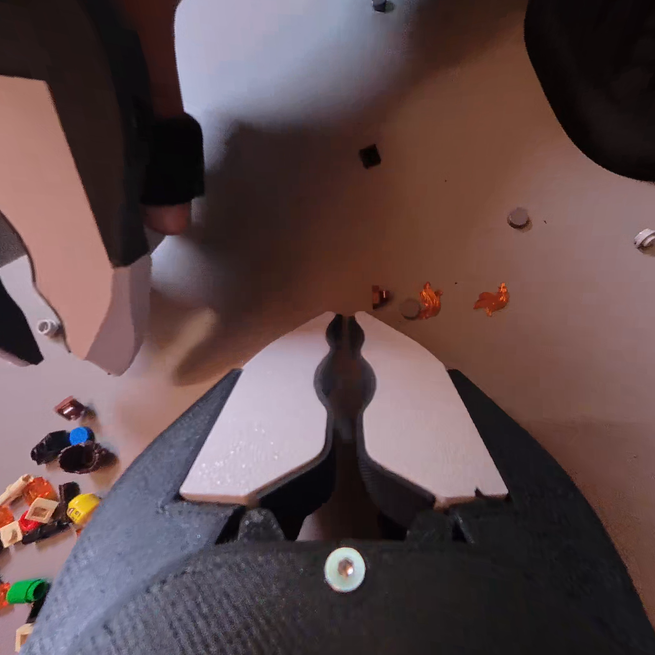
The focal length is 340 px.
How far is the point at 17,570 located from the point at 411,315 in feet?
0.64

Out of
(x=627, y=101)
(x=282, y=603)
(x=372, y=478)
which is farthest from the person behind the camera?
(x=627, y=101)

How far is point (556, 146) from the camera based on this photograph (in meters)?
0.15

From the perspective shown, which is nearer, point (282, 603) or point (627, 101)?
point (282, 603)

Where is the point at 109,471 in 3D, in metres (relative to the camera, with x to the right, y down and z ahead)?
(-0.092, 0.062, 0.147)

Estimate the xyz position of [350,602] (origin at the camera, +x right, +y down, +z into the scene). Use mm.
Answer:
(3, 38, 45)

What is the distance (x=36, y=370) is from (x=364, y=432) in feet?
0.54

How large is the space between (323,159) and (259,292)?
0.07m

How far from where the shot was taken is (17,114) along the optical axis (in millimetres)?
76

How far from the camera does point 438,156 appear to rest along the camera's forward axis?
0.16 meters

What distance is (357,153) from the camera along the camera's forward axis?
164mm

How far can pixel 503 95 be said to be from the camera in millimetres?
160

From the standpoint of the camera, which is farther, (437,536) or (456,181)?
(456,181)

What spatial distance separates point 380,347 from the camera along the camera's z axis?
10.4cm

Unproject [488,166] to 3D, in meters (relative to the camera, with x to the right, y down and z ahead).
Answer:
(0.074, -0.073, 0.153)

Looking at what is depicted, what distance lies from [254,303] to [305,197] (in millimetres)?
56

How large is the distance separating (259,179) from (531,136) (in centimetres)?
12.9

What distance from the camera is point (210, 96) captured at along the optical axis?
0.18 metres

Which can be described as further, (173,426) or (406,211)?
(406,211)

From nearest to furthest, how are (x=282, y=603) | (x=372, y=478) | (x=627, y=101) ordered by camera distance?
1. (x=282, y=603)
2. (x=372, y=478)
3. (x=627, y=101)

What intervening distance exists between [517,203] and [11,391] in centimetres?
24.4

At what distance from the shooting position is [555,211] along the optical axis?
0.475ft

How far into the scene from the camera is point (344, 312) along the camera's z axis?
148 mm
